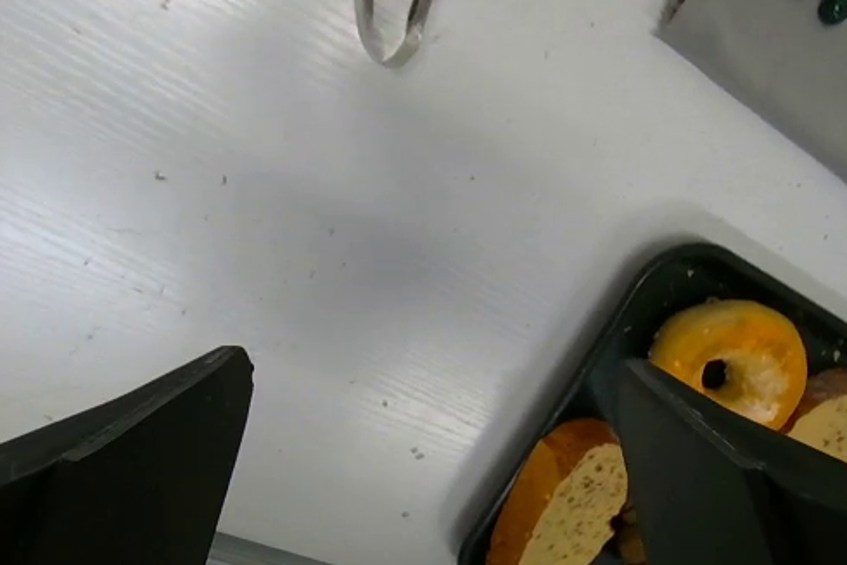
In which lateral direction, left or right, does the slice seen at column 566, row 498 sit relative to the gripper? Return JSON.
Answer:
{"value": "right"}
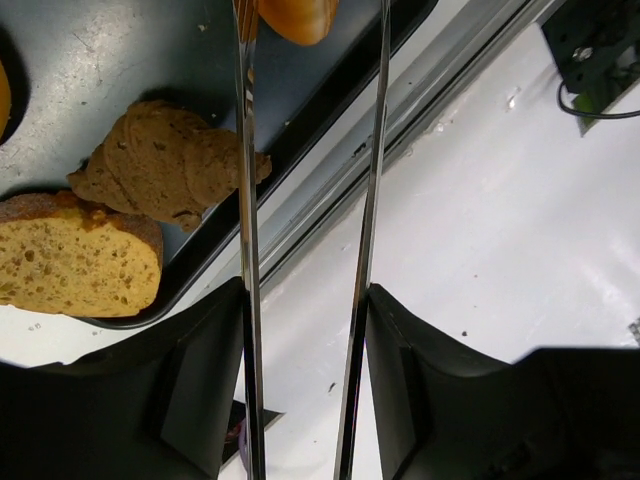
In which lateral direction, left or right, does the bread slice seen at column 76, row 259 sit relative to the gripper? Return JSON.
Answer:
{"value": "left"}
